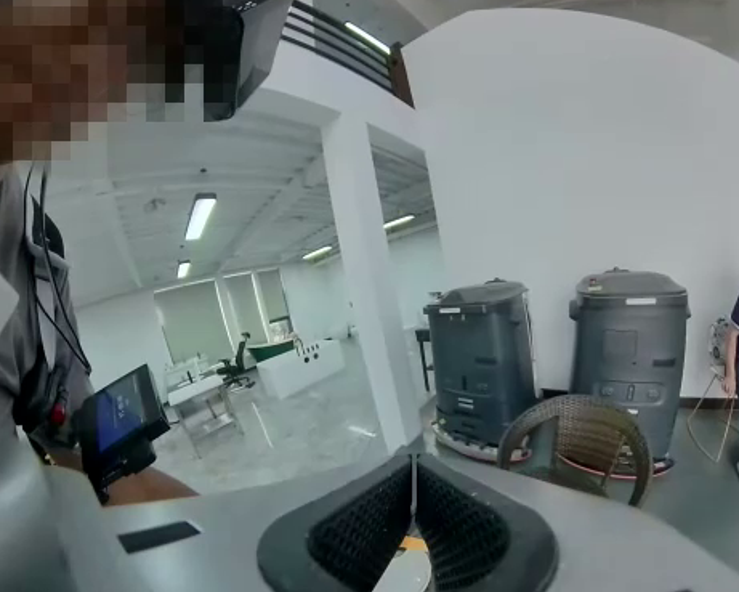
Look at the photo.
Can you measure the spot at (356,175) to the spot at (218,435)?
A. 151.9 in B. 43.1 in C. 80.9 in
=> A.
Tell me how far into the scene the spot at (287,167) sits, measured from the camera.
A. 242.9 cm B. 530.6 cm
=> A.
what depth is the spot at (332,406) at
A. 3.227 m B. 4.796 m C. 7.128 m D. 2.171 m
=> A.
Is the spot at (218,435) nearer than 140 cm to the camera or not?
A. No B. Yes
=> A.
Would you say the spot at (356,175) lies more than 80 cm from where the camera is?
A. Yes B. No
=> A.
